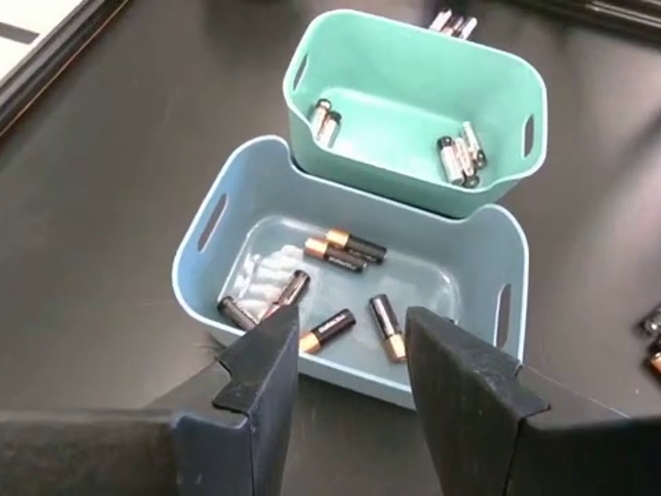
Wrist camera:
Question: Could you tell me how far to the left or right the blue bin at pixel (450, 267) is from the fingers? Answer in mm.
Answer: Close to 96 mm to the right.

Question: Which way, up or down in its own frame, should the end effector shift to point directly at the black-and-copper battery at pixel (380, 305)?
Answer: Go down.

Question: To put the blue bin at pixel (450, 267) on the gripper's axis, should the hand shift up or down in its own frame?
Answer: In the end effector's frame, the vertical direction toward the blue bin at pixel (450, 267) is down.

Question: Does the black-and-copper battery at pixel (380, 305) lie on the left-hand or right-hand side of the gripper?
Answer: Looks like right.

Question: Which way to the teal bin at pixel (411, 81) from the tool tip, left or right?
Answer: It's right for the teal bin at pixel (411, 81).

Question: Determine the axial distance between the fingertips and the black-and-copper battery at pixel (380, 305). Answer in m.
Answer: Approximately 0.193 m.

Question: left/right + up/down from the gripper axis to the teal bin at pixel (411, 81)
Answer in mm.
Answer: You'd move 82 mm to the right and 63 mm up.

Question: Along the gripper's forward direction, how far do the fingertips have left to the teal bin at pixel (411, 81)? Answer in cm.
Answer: Around 35.6 cm forward.

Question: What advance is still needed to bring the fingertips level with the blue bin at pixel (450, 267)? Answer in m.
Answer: Roughly 0.223 m ahead of the tips.

